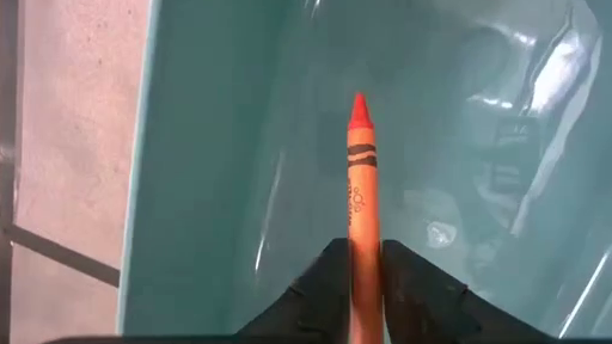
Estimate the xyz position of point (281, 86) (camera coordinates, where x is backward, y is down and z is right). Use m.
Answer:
(-0.163, -0.035, -0.010)

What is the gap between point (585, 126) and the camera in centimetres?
14.2

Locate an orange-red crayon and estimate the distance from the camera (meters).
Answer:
(359, 228), 0.103 meters

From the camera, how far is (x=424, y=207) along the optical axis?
0.16 meters

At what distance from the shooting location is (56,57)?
1194 mm

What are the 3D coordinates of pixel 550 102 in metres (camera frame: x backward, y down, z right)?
(-0.143, -0.027, 0.094)

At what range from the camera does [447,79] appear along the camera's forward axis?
15.0 cm

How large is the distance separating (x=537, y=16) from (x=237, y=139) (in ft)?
0.39

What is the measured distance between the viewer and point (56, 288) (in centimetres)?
143.2

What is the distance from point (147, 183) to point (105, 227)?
52.78 inches

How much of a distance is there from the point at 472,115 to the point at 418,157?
2.7 cm

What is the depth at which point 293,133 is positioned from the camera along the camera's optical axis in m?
0.17

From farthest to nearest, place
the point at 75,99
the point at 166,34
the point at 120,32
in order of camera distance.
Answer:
the point at 75,99 → the point at 120,32 → the point at 166,34

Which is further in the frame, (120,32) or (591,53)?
(120,32)

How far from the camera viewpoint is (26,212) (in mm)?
1381

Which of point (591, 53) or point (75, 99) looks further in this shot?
point (75, 99)

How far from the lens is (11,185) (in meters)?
1.37

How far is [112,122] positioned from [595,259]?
125.9 centimetres
